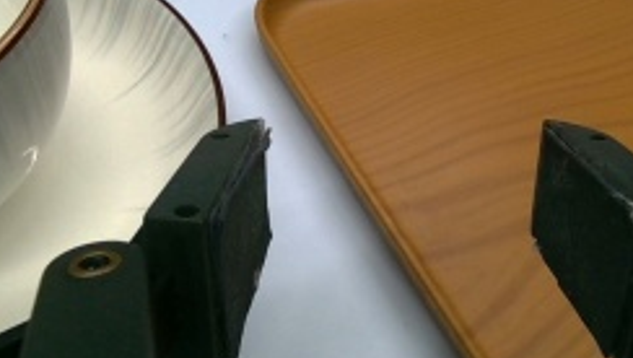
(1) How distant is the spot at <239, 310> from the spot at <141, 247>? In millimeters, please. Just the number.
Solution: 18
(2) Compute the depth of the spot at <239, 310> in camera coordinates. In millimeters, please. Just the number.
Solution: 88
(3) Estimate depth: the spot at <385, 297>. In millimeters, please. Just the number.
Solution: 158
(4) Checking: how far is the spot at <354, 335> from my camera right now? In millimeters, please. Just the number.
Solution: 150
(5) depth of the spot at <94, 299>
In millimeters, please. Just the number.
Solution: 69
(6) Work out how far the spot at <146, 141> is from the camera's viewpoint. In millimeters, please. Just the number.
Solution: 174
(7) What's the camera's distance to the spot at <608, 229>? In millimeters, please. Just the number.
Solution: 80
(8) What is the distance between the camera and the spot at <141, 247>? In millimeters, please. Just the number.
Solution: 79
